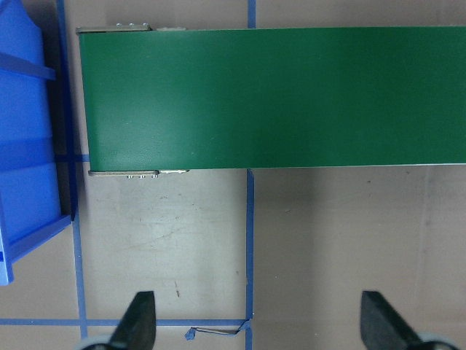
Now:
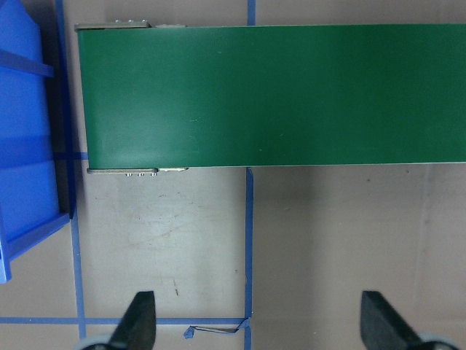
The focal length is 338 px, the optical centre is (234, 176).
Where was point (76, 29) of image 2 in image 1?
[77, 32]
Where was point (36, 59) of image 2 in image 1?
[37, 62]
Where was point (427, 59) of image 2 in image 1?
[427, 61]
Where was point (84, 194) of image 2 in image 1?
[86, 196]
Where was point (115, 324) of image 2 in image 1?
[116, 325]
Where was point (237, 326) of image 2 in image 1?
[238, 327]
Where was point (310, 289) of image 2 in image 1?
[311, 291]
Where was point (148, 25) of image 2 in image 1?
[149, 29]
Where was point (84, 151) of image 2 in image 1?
[86, 153]
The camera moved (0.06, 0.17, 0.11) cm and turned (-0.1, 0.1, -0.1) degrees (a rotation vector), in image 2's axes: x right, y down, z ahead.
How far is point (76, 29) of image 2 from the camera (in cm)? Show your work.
Match in image 1: (77, 32)
Lens distortion: small
With the camera's turn undone = (77, 32) rotated by (0.1, -0.1, 0.1) degrees = (76, 31)
Disparity in y = 31 - 29 = 2 px, too small to triangulate
Depth by eye ≈ 35.7 cm
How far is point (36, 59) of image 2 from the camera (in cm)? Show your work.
Match in image 1: (37, 62)
Lens distortion: small
With the camera's turn undone = (37, 62) rotated by (0.1, -0.1, 0.1) degrees = (36, 61)
Disparity in y = 61 - 59 = 2 px, too small to triangulate
Depth by eye ≈ 40.7 cm
